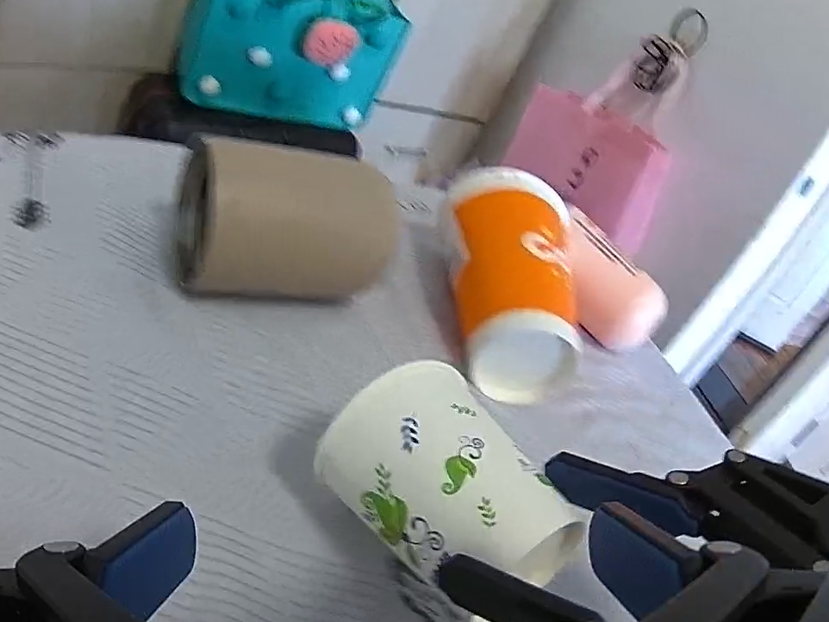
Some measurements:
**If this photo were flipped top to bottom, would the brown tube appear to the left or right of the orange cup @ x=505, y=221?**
left

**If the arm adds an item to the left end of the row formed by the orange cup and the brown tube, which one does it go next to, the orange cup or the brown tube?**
the brown tube

